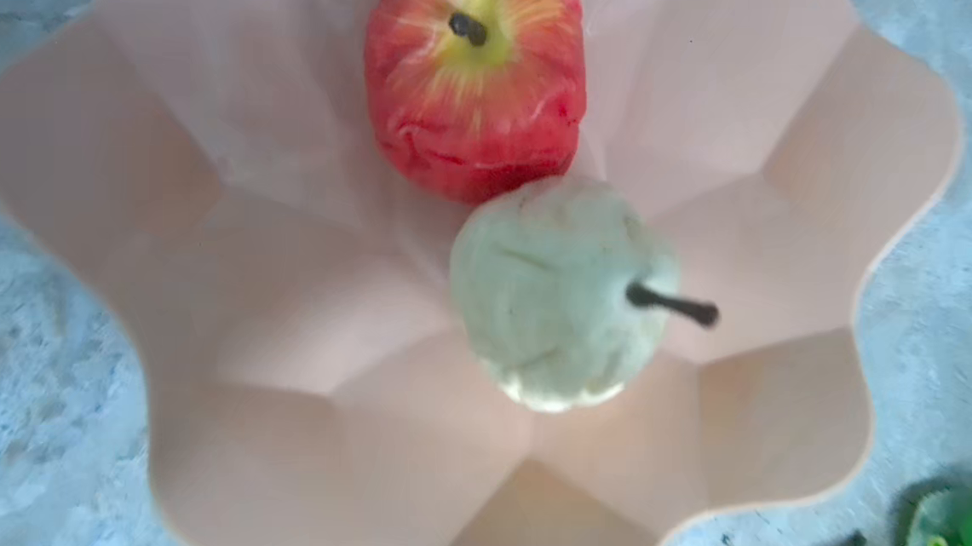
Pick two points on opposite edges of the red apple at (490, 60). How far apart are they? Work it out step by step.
Actual span ≈ 5.7 cm
Edge pixels: (366, 68), (583, 55)
Span in the image = √((583 − 366)² + (68 − 55)²) = 217 px
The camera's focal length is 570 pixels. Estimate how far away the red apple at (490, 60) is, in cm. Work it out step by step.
Depth = focal length × actual span ÷ span in the image = 570 × 5.7 ÷ 217 = 15.0 cm
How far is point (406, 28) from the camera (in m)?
0.144
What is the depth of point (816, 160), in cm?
18.9
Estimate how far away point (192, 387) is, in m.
0.153
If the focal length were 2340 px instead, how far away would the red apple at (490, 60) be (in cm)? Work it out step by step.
Depth = focal length × actual span ÷ span in the image = 2340 × 5.7 ÷ 217 = 61.5 cm
